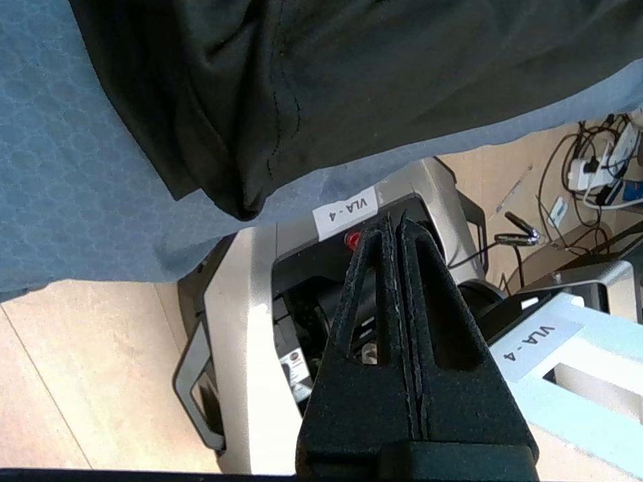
The estimated depth of pixel (205, 436) from the camera is 25 inches.
Measured from the camera, pixel (144, 323) is 30 inches away.
Measured in 3D, the distance from pixel (84, 61) to pixel (425, 24) is 4 inches.
